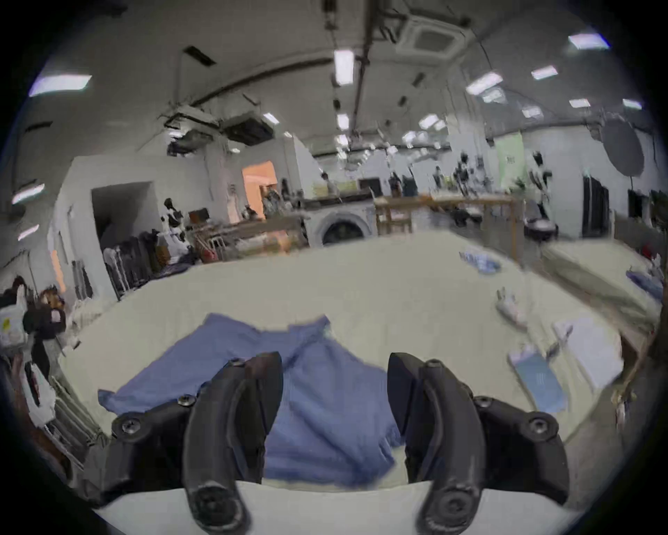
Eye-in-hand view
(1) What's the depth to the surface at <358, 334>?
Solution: 0.417 m
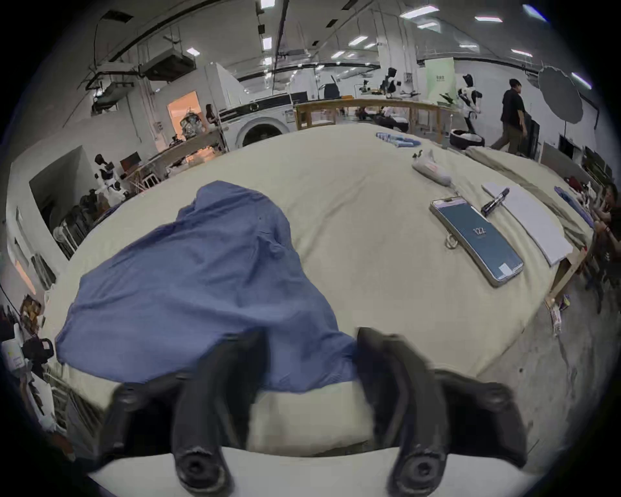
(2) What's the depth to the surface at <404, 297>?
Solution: 0.152 m
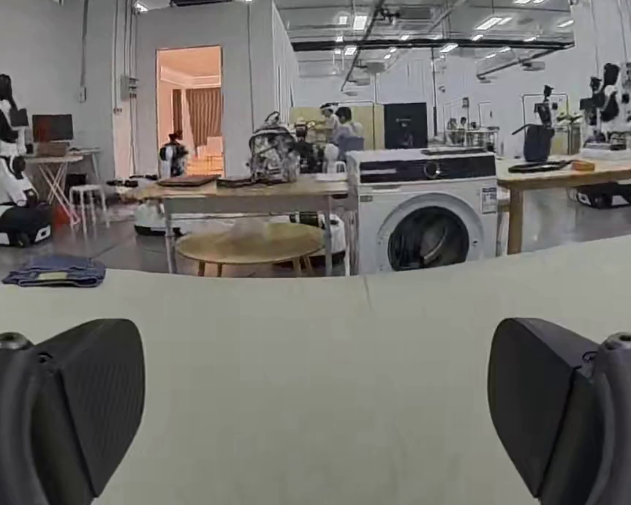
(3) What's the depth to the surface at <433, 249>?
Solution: 1.755 m
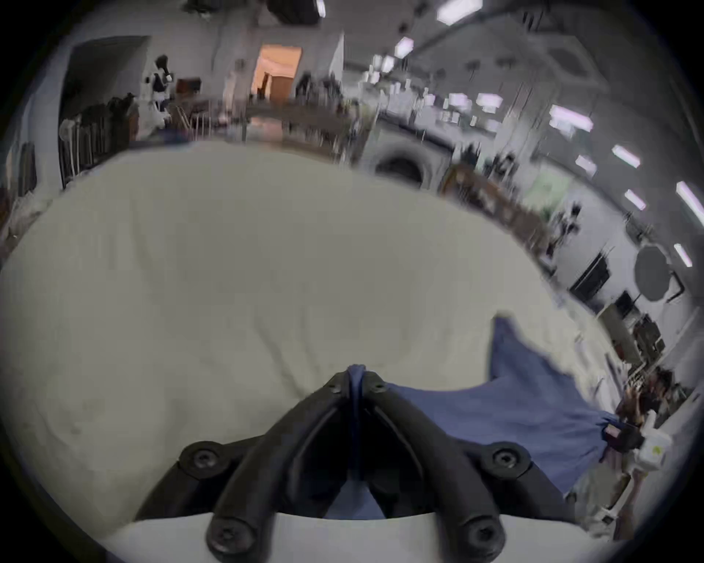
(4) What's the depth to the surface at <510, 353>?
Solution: 0.293 m
